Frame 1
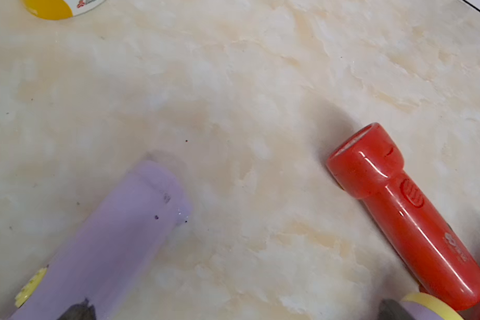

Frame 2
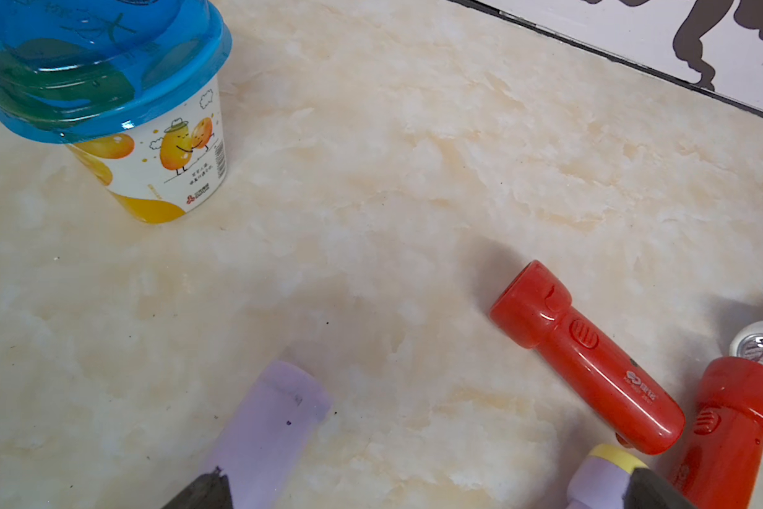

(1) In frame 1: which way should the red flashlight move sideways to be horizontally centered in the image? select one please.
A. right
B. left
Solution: B
